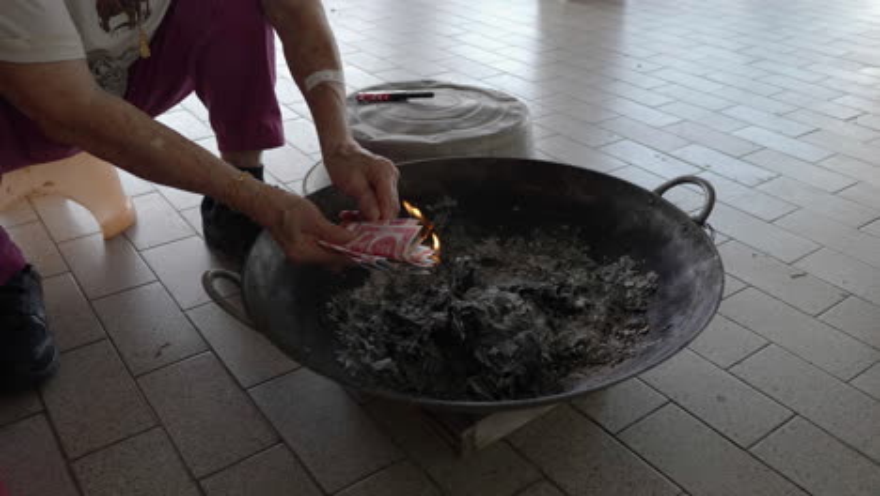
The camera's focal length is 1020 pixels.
Quick check: width of the black shoe at (230, 226) (meters)? Just the number.
0.10

Which lies at a shorter distance from the camera: the burning joss paper or the black shoe at (230, 226)?
burning joss paper

